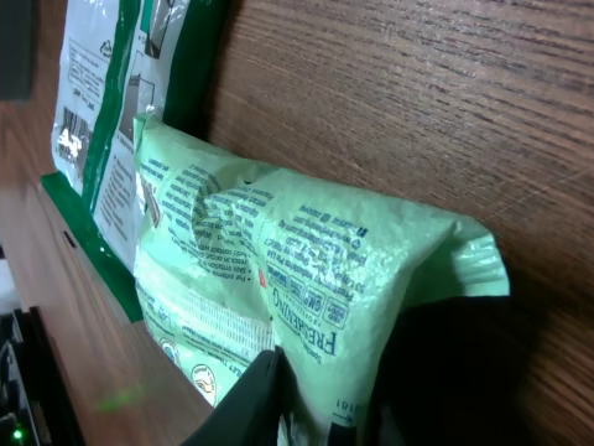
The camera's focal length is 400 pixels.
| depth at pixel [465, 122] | 8.1 cm. |
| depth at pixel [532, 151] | 7.2 cm. |
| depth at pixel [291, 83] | 12.0 cm. |
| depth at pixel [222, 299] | 10.9 cm. |
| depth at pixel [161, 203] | 11.9 cm. |
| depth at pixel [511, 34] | 7.3 cm. |
